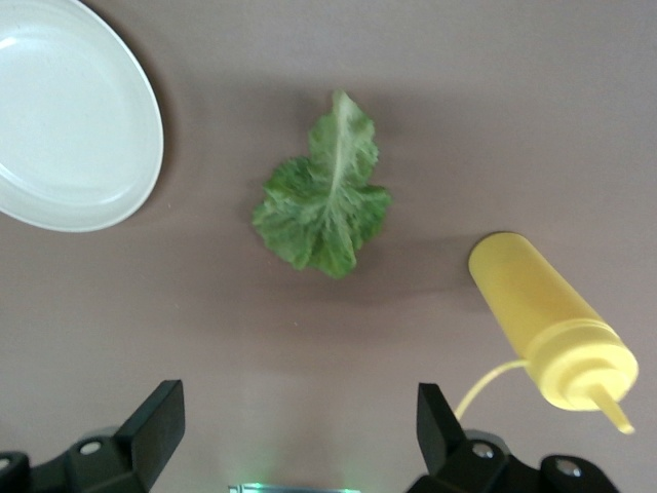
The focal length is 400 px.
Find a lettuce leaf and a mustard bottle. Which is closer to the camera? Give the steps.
Lettuce leaf: at (324, 196), depth ≈ 36.0 cm
Mustard bottle: at (549, 318), depth ≈ 27.9 cm
Comparison: 27.9 < 36.0
Answer: mustard bottle
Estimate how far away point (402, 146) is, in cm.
35.5
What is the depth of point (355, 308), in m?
0.437
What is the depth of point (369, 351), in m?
0.465
